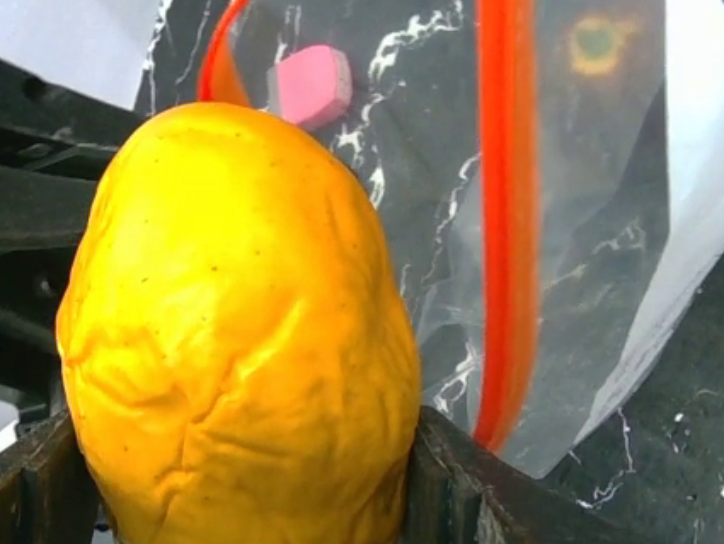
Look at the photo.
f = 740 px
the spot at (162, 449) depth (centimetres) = 9.9
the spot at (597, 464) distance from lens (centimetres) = 33.4
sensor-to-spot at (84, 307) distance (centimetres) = 10.2
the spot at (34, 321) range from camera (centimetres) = 16.6
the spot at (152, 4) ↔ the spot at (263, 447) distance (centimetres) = 56.9
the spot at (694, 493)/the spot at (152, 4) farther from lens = spot at (152, 4)
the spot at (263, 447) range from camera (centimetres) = 9.9
